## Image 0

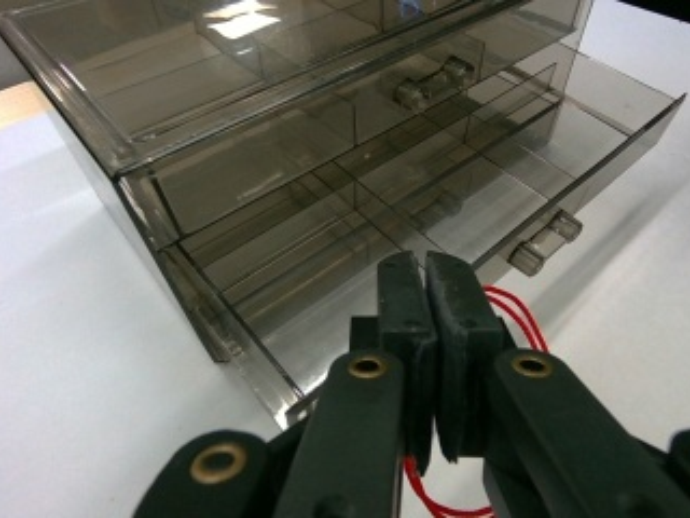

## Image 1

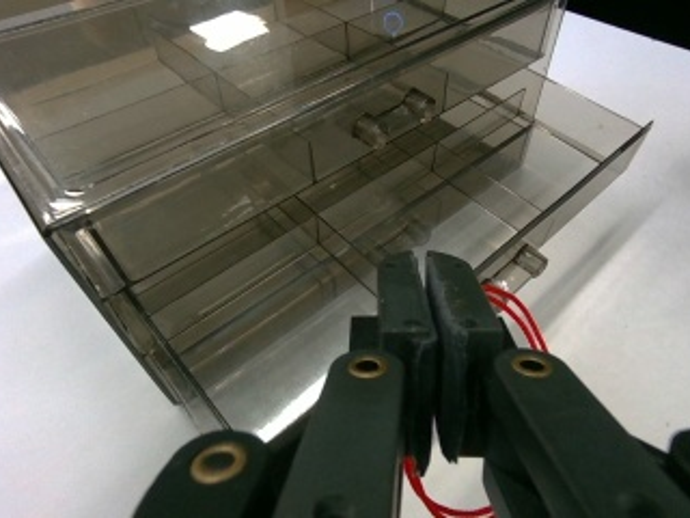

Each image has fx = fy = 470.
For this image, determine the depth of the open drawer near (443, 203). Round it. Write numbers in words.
twenty-seven centimetres

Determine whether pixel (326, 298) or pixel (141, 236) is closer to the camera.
pixel (141, 236)

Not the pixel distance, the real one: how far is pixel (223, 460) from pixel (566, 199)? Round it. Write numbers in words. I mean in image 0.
sixteen centimetres

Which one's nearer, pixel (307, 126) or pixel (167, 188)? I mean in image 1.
pixel (167, 188)

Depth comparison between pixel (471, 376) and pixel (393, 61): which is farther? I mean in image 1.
pixel (393, 61)

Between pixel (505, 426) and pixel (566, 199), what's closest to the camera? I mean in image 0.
pixel (505, 426)

